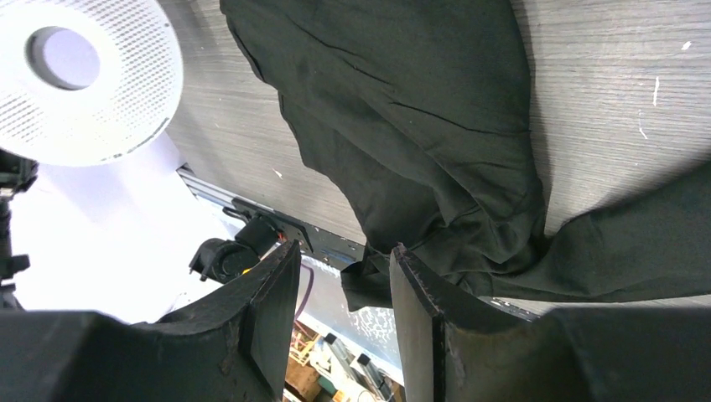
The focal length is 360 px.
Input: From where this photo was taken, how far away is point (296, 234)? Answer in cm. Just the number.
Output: 62.9
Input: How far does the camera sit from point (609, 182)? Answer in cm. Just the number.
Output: 24.1
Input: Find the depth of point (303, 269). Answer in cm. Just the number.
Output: 76.1
